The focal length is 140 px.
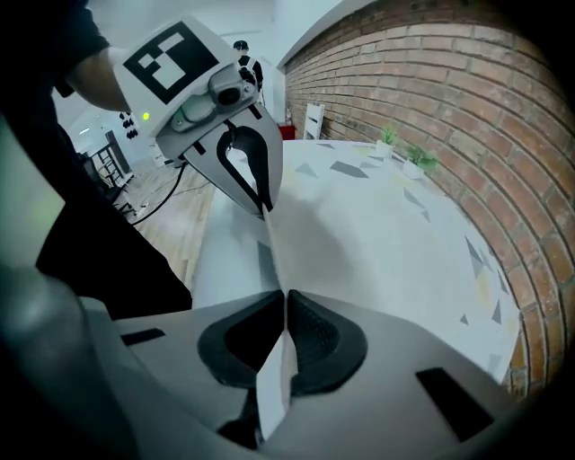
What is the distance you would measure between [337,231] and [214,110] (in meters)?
0.189

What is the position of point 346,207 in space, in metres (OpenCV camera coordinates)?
(0.093, -0.033, 0.210)

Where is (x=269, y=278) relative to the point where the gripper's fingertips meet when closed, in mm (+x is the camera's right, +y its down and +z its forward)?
(-14, 1, 30)

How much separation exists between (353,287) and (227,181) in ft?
0.550

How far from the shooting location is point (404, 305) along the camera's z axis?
112 millimetres

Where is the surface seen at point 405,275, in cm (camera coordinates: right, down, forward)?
(14.6, 6.1, 13.4)

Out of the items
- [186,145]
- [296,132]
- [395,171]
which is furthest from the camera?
[296,132]

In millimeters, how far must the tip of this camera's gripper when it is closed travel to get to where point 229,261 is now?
76

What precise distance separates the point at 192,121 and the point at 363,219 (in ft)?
0.769

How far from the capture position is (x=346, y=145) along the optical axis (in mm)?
433

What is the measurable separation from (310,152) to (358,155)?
0.509 ft

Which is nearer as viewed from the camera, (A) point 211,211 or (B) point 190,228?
(A) point 211,211

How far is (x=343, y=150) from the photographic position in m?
0.388

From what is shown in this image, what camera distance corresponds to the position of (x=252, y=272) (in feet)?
0.461

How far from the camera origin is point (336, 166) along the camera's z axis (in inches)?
12.04

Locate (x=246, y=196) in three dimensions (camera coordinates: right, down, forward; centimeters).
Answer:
(-4.3, -3.1, 13.3)

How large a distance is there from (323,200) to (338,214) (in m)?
0.035

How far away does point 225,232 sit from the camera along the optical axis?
175 mm

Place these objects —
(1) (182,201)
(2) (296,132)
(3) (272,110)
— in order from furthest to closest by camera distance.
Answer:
1. (3) (272,110)
2. (2) (296,132)
3. (1) (182,201)

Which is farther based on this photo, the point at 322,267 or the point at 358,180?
the point at 358,180

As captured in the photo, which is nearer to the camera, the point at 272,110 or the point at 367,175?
the point at 367,175

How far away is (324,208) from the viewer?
0.206 m

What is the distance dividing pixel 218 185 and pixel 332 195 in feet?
0.599

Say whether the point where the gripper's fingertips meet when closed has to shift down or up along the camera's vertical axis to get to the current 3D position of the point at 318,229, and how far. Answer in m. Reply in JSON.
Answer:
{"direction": "up", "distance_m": 0.050}

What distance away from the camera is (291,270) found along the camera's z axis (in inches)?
5.61

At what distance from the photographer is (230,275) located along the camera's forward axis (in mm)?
137

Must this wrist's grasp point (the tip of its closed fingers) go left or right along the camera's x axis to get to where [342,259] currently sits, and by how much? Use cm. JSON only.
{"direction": "right", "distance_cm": 7.0}
